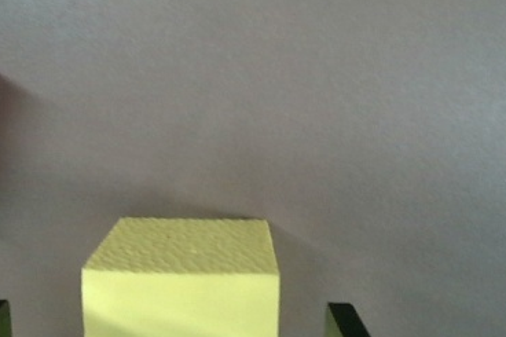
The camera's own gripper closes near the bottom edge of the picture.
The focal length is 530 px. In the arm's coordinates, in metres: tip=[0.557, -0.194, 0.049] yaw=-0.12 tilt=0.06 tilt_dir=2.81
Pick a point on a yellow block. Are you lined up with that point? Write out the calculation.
Yellow block: at (179, 290)
Where the gripper would land: (167, 332)
Gap right in the picture ≈ 0.004 m
Gap up in the picture ≈ 0.014 m
Picture right, in the arm's axes = (cos(yaw), sin(yaw)) = (cos(-0.12), sin(-0.12)) = (0.993, -0.120)
Picture up, in the arm's axes = (-sin(yaw), cos(yaw)) = (0.120, 0.993)
Move = gap right * picture right + gap up * picture up = 0.004 * (0.993, -0.120) + 0.014 * (0.120, 0.993) = (0.006, 0.013) m
Goal = tip + move = (0.557, -0.194) + (0.006, 0.013) = (0.563, -0.181) m
Length of the move = sqrt(0.006^2 + 0.013^2) = 0.014 m
Lined up (within 0.02 m)? 0.014 < 0.02, so yes
